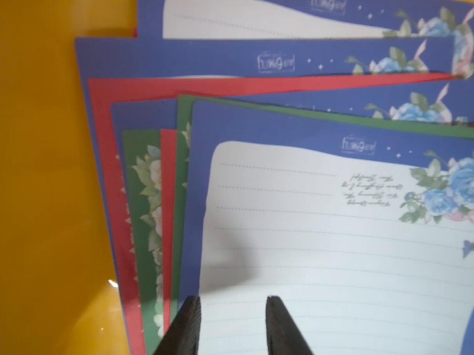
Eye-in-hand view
gripper advance to level with the stationery paper at pixel (370, 223)	2.6 centimeters
in-plane offset from the tool axis to the stationery paper at pixel (370, 223)	right: 7.0 centimeters; up: 2.2 centimeters
